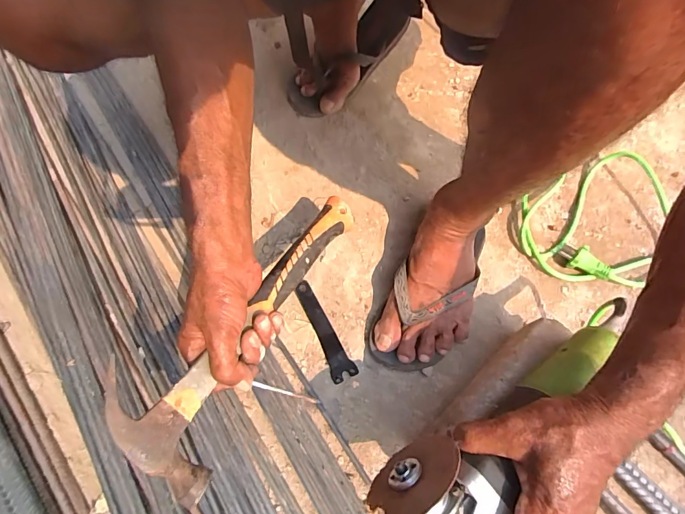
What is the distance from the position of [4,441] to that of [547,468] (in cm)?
54.5

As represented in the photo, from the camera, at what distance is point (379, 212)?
0.576m

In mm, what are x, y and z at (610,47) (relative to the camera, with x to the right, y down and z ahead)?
(109, -85, 171)

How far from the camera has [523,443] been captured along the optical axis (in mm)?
300

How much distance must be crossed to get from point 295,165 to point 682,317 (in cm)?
50.1

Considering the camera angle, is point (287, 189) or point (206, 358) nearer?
point (206, 358)

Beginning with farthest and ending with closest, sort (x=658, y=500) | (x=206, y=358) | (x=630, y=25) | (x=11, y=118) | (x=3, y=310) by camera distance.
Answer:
(x=11, y=118) → (x=3, y=310) → (x=658, y=500) → (x=206, y=358) → (x=630, y=25)

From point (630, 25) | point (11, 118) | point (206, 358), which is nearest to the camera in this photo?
point (630, 25)

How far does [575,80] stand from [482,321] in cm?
37.0

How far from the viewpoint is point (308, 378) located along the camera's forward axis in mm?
488

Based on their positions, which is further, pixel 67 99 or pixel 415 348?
pixel 67 99

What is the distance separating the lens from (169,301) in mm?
520

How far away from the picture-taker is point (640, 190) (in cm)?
62.8

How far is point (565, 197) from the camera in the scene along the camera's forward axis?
2.047 ft

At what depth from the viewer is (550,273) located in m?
0.557

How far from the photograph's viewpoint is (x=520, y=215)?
59.1 centimetres

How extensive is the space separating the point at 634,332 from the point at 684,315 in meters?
0.036

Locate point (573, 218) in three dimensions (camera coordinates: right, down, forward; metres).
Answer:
(0.335, -0.055, 0.596)

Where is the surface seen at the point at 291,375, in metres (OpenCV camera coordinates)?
(-0.065, 0.148, 0.489)

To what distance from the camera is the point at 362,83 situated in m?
0.674

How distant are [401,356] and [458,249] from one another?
144 millimetres

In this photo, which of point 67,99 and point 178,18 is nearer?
point 178,18

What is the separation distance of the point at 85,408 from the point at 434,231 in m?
0.459
